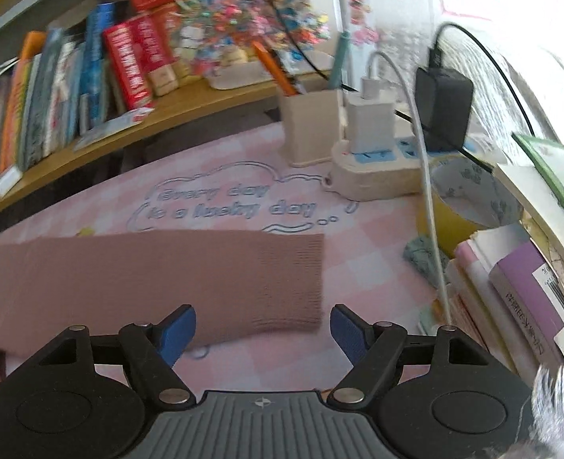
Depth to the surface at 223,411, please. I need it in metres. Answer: Around 0.050 metres.
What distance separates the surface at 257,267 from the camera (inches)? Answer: That's 7.8 inches.
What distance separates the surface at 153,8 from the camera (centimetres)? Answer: Close to 31.4 centimetres.
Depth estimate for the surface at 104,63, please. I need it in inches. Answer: Maybe 12.3 inches.
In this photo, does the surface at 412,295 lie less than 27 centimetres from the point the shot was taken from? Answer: Yep.
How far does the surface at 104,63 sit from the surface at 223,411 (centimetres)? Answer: Looks like 44.3 centimetres.
